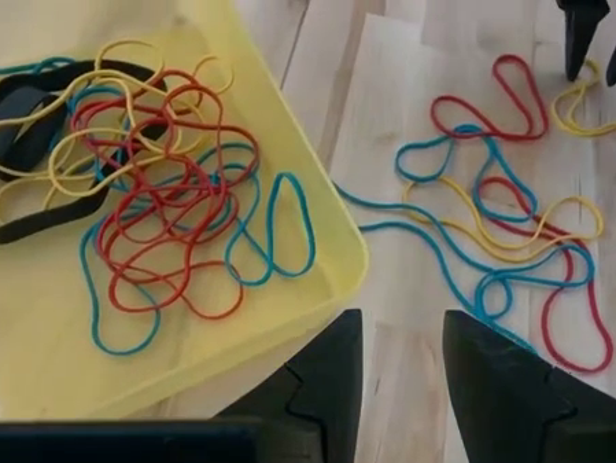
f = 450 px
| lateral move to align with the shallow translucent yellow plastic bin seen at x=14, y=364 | 17.9 cm left |
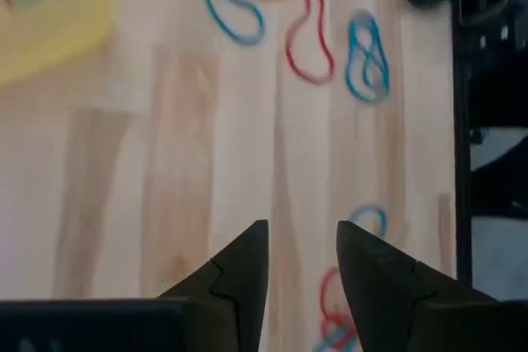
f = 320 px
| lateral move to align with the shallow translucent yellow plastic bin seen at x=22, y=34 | 15.4 cm left |
